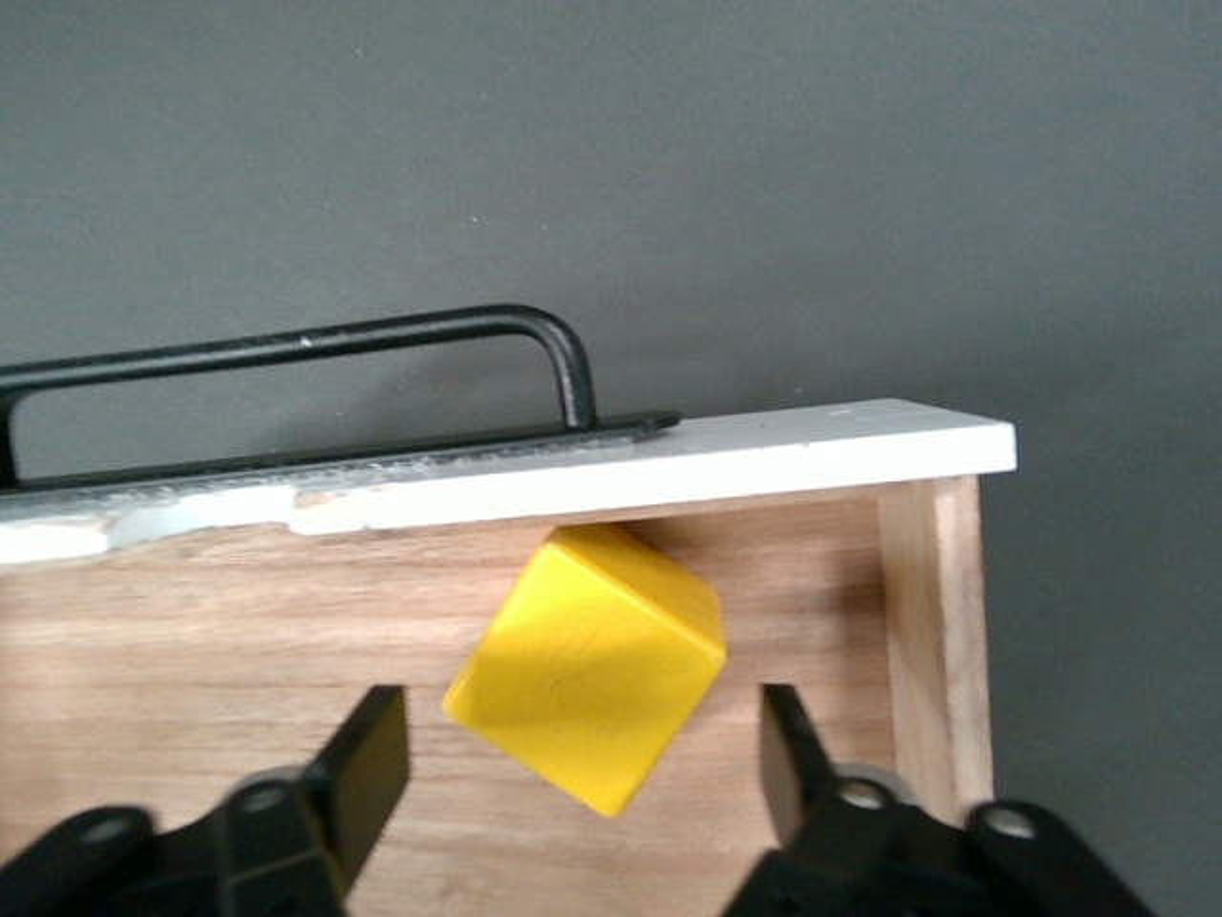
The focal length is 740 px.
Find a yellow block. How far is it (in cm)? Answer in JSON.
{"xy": [600, 654], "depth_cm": 17.5}
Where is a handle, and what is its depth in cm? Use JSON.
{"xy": [472, 323], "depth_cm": 16.9}
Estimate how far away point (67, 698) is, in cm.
25.0
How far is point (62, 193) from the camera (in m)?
0.310
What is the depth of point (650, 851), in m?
0.245
